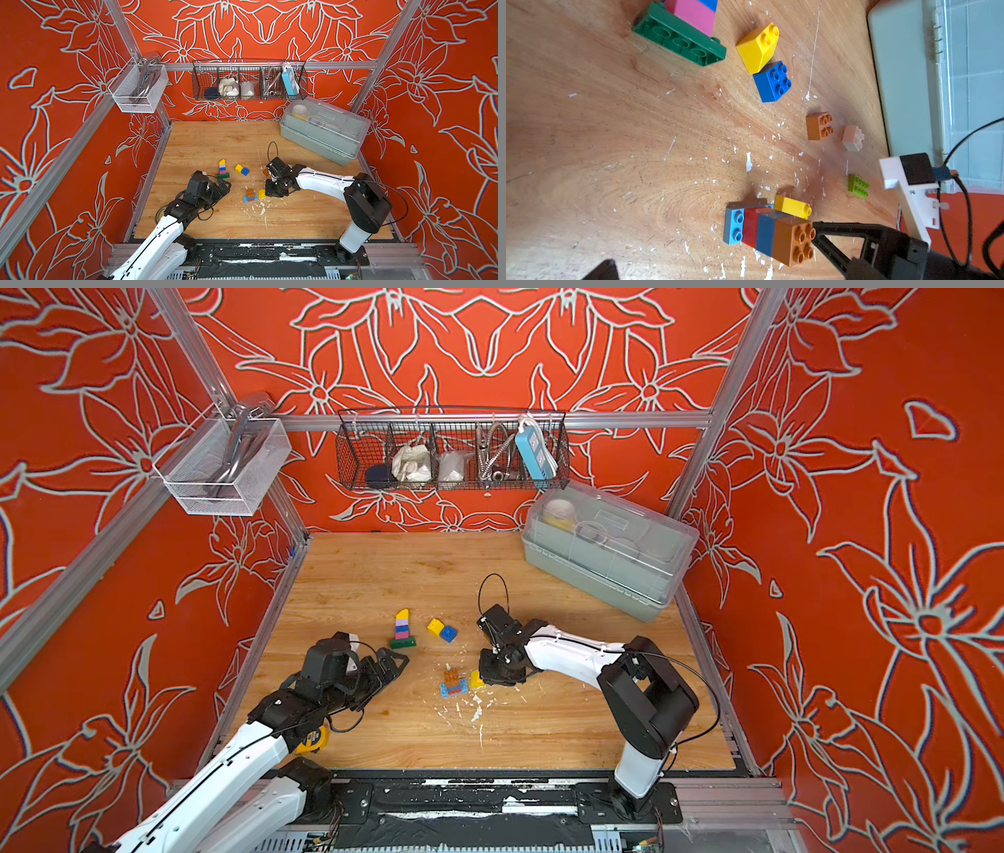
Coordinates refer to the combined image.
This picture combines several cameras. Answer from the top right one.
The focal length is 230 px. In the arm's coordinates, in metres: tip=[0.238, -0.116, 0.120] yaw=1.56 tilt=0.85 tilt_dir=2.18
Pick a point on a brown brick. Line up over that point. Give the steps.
Brown brick: at (818, 125)
Spot straight below the gripper: (635, 209)
Offset right in the picture: about 0.235 m
Offset up in the picture: about 0.064 m
Picture right, in the arm's axes = (cos(yaw), sin(yaw)) = (cos(1.56), sin(1.56)) = (0.011, 1.000)
Picture up, in the arm's axes = (-sin(yaw), cos(yaw)) = (-1.000, 0.011)
Move = offset right * picture right + offset up * picture up = 0.235 * (0.011, 1.000) + 0.064 * (-1.000, 0.011) = (-0.061, 0.236) m
Target = tip + move = (0.238, -0.116) + (-0.061, 0.236) = (0.177, 0.120) m
Distance to move = sqrt((-0.061)^2 + 0.236^2) = 0.244 m
Lined up already (within 0.02 m)? 0.244 >= 0.02, so no
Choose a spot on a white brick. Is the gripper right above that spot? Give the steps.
White brick: at (853, 137)
Spot straight below the gripper: (635, 209)
Offset right in the picture: about 0.353 m
Offset up in the picture: about 0.047 m
Picture right, in the arm's axes = (cos(yaw), sin(yaw)) = (cos(1.56), sin(1.56)) = (0.011, 1.000)
Picture up, in the arm's axes = (-sin(yaw), cos(yaw)) = (-1.000, 0.011)
Move = offset right * picture right + offset up * picture up = 0.353 * (0.011, 1.000) + 0.047 * (-1.000, 0.011) = (-0.043, 0.354) m
Target = tip + move = (0.238, -0.116) + (-0.043, 0.354) = (0.195, 0.238) m
Distance to move = sqrt((-0.043)^2 + 0.354^2) = 0.357 m
Lined up (within 0.02 m)? 0.357 >= 0.02, so no
